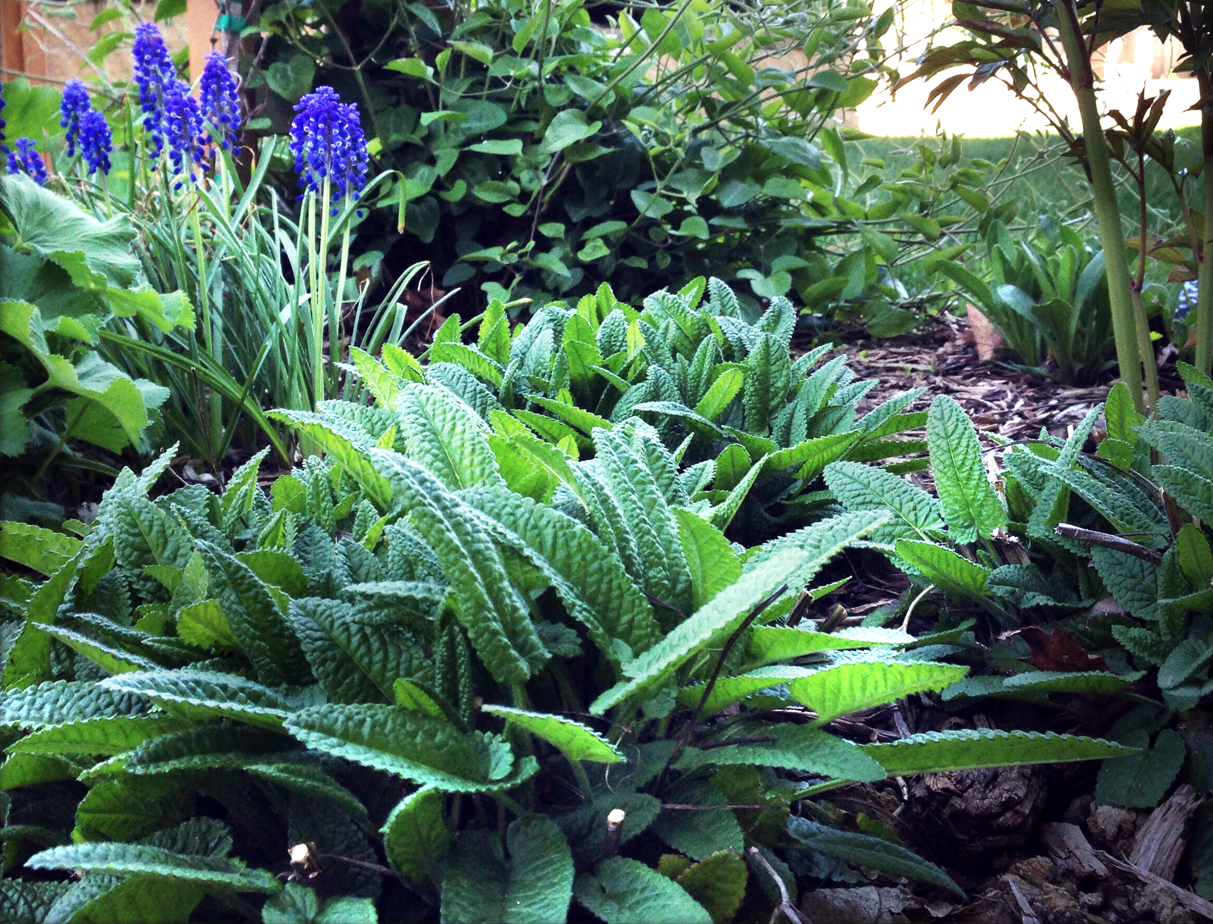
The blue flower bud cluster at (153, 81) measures 0.9 inches across.
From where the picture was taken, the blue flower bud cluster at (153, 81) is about 26.2 inches away.
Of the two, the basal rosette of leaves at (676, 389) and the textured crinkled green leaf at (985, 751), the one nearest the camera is the textured crinkled green leaf.
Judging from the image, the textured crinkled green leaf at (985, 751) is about 3.3 inches long.
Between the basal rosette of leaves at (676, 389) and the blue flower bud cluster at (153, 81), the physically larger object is the basal rosette of leaves.
